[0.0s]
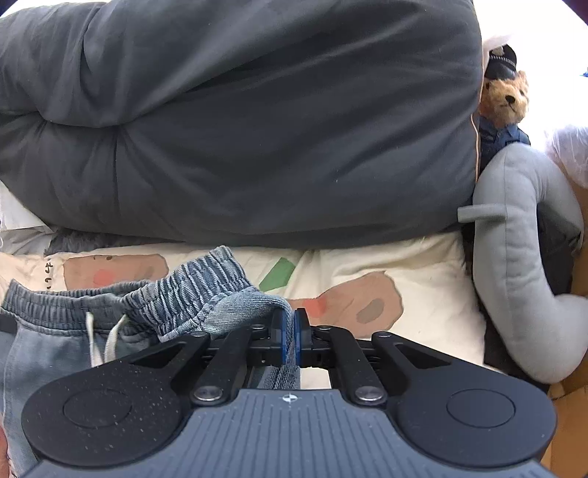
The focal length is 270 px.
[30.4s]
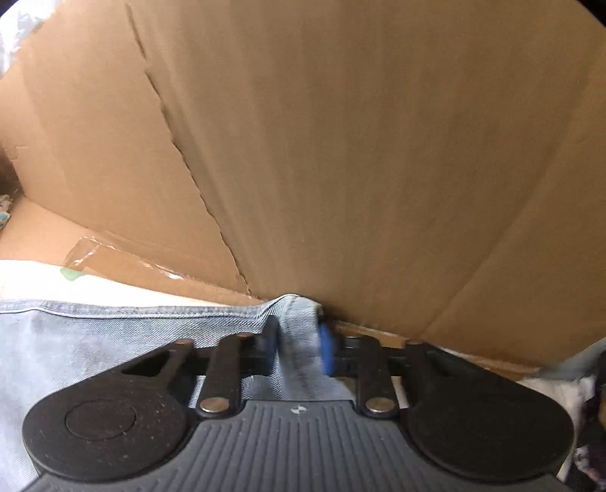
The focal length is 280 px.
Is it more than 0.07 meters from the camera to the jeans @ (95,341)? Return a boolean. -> true
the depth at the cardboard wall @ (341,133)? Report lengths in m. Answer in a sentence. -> The cardboard wall @ (341,133) is at a depth of 0.080 meters.
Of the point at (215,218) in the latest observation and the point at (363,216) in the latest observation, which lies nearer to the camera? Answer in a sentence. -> Comparing the point at (215,218) in the latest observation with the point at (363,216) in the latest observation, the nearer to the camera is the point at (363,216) in the latest observation.
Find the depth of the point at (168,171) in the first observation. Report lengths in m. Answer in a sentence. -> The z-distance from the camera to the point at (168,171) in the first observation is 0.297 meters.
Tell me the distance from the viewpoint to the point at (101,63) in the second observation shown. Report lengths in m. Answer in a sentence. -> The estimated depth of the point at (101,63) in the second observation shown from the camera is 0.080 meters.
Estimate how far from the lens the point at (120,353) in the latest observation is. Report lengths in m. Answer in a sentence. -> The point at (120,353) in the latest observation is at a depth of 0.142 meters.
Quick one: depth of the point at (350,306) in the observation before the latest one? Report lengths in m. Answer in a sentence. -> The distance from the camera to the point at (350,306) in the observation before the latest one is 0.294 meters.
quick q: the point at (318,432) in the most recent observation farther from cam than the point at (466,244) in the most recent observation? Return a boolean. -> false
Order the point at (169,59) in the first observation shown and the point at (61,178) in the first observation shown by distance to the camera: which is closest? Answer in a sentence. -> Comparing how far the point at (169,59) in the first observation shown and the point at (61,178) in the first observation shown are from the camera, the nearer is the point at (169,59) in the first observation shown.
